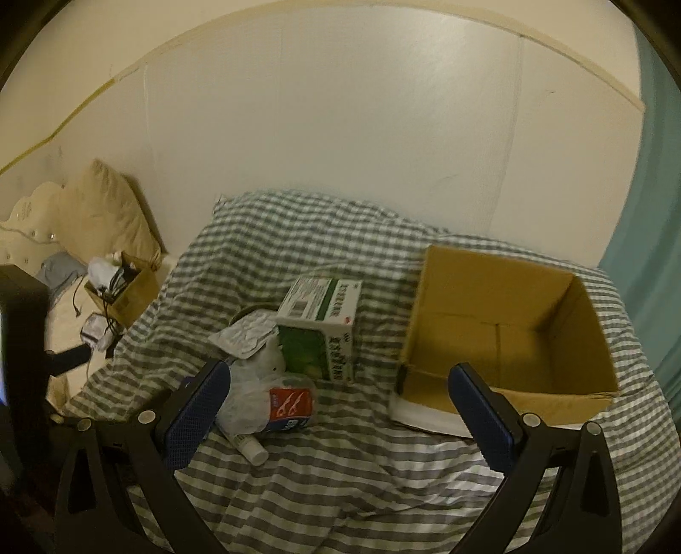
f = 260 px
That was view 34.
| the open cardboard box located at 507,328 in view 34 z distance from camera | 12.4in |
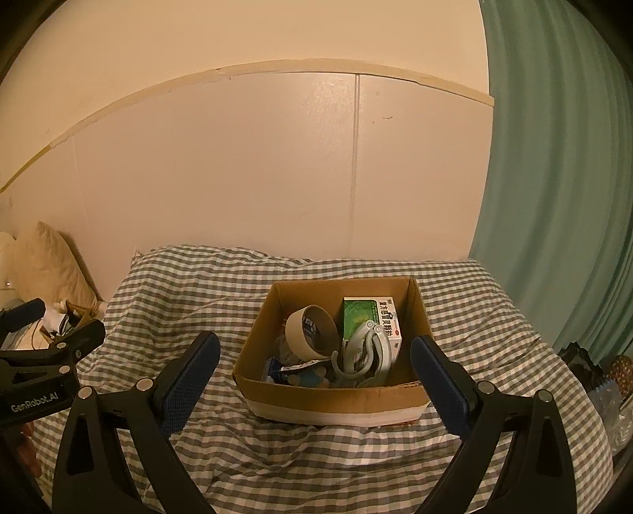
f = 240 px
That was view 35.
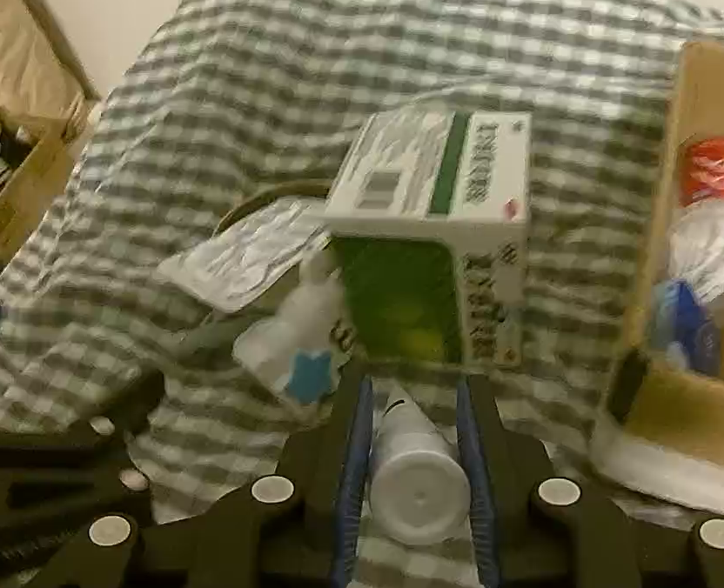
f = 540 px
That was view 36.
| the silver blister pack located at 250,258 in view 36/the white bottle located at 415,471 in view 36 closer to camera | the white bottle |
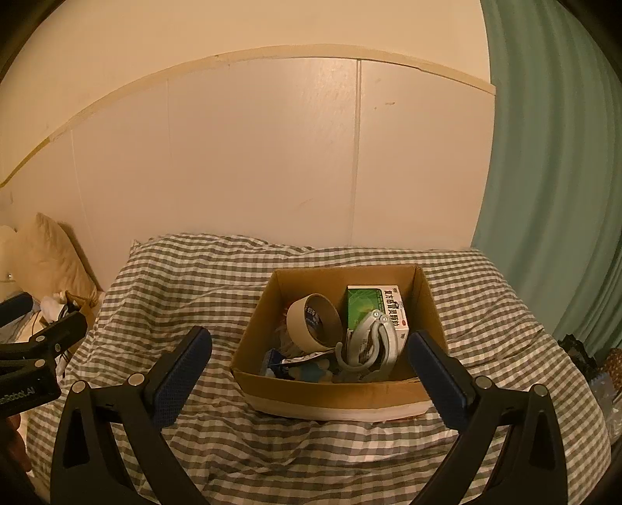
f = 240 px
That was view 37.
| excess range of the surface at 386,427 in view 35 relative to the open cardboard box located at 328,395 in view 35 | 1.2in |
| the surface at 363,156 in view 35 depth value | 17.4in |
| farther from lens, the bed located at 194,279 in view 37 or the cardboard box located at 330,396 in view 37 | the bed |
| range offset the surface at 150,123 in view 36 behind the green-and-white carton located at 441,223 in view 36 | 6.0in |
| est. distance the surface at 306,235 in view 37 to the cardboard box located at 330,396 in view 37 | 14.5in |
